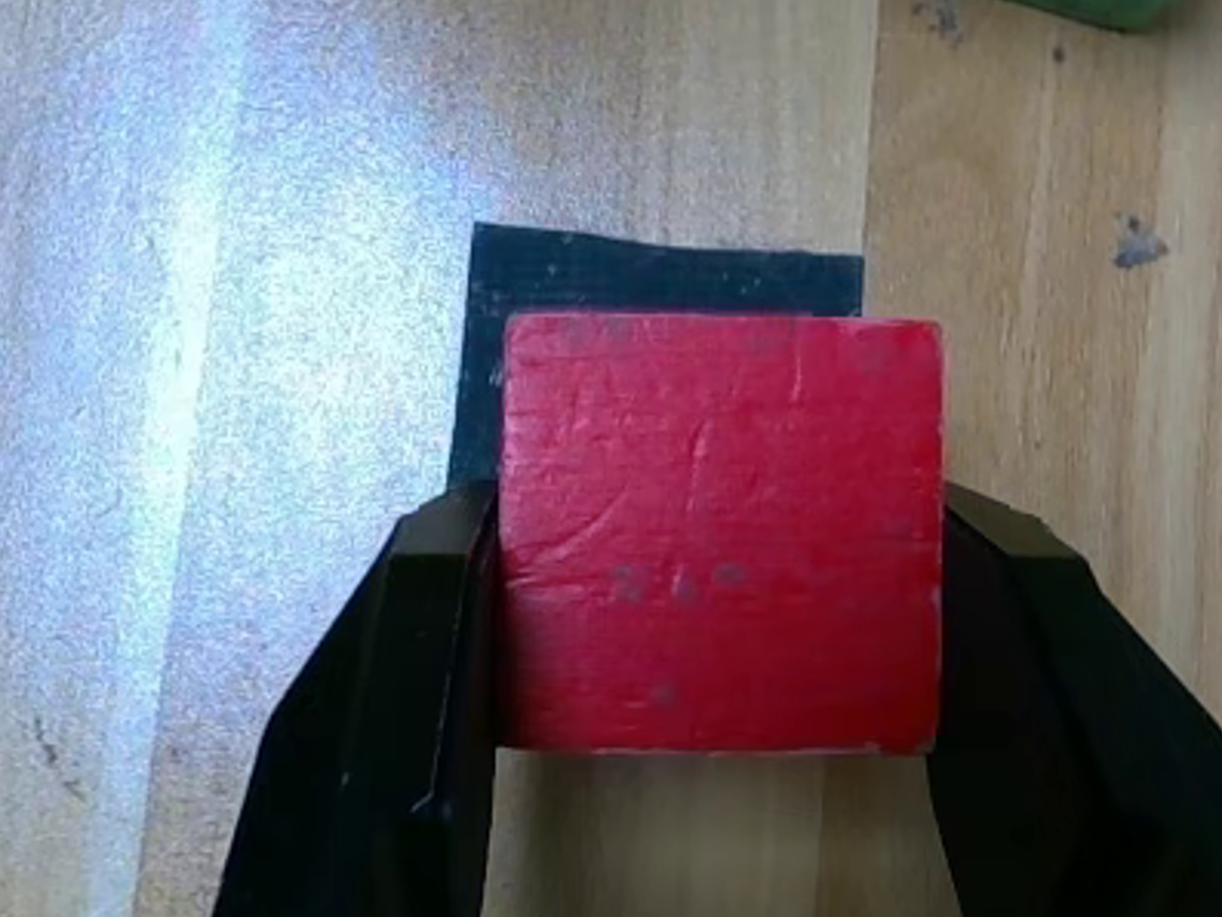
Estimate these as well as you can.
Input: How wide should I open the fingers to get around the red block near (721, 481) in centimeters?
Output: 4.1 cm
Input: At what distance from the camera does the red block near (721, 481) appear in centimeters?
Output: 11.6 cm
